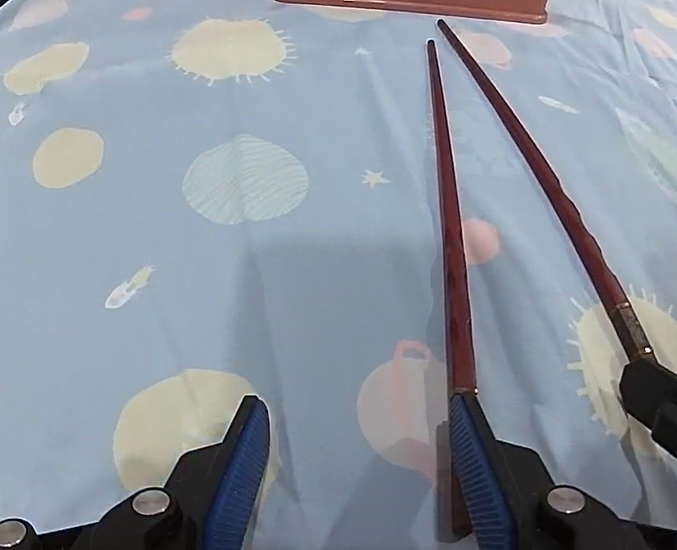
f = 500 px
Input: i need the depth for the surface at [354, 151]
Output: about 19.8 centimeters
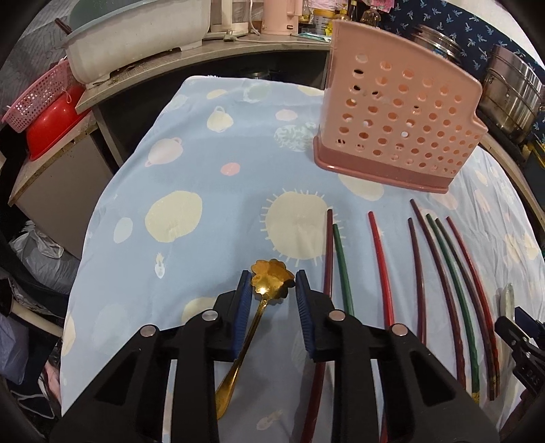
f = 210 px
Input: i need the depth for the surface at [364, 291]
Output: about 13.7 centimeters
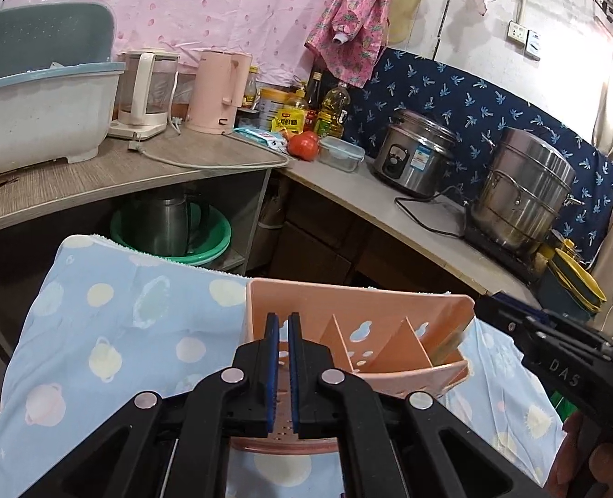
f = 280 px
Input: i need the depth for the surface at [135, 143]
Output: about 46.3 centimeters
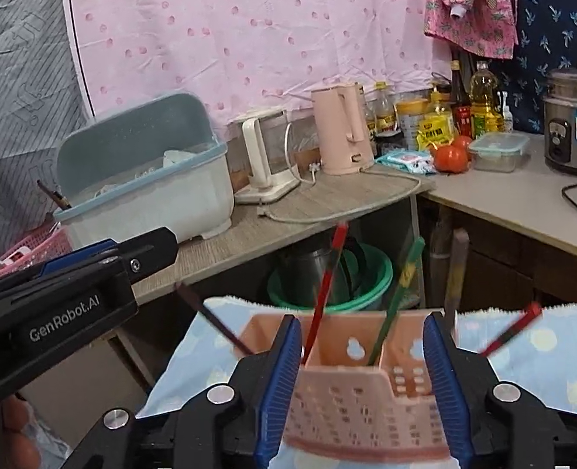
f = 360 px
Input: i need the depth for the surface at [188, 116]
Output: about 83.5 centimeters
